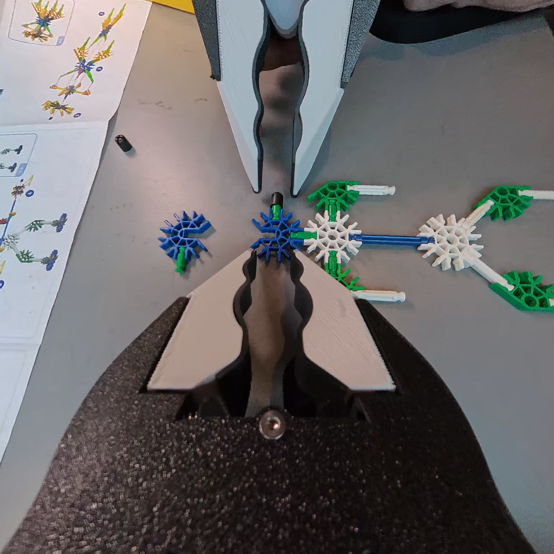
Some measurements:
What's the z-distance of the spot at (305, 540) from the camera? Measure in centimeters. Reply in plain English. The spot at (305, 540) lies at roughly 3.8 cm from the camera.
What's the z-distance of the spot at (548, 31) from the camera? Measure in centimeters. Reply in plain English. The spot at (548, 31) lies at roughly 20.8 cm from the camera.
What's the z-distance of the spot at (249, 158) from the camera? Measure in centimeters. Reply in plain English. The spot at (249, 158) lies at roughly 15.3 cm from the camera.
